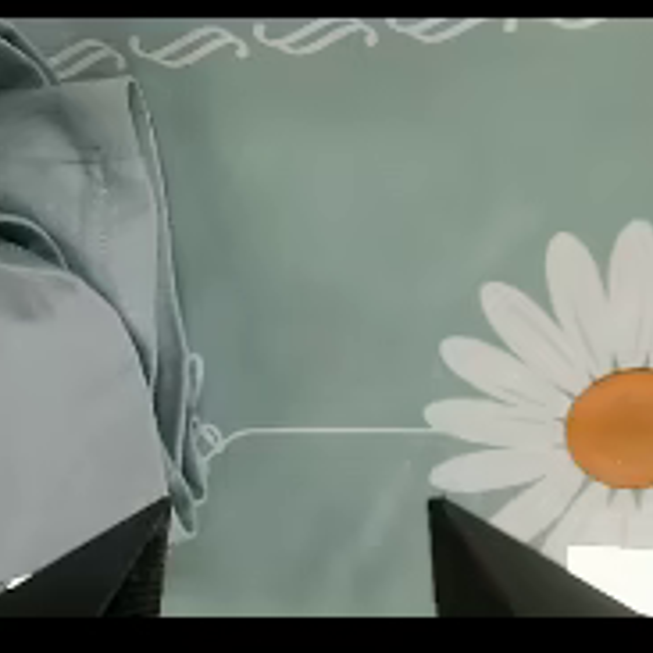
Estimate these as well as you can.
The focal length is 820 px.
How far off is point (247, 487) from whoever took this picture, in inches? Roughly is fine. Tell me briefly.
Point (247, 487) has a depth from the camera of 11 inches.
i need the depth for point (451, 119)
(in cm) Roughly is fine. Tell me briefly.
The range from the camera to point (451, 119) is 22 centimeters.
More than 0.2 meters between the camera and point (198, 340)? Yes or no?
yes
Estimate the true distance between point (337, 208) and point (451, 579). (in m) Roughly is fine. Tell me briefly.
In the real scene, point (337, 208) and point (451, 579) are separated by 0.11 meters, point to point.
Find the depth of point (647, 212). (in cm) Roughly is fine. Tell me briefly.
The depth of point (647, 212) is 22 centimeters.
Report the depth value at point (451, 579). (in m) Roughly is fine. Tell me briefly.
Point (451, 579) has a depth from the camera of 0.18 meters.
